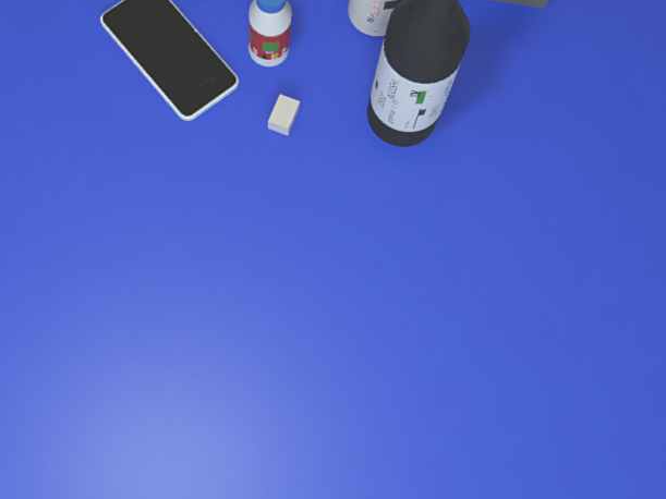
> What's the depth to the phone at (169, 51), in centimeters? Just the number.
121
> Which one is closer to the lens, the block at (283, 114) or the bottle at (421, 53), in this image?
bottle
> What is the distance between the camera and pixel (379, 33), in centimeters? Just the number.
123
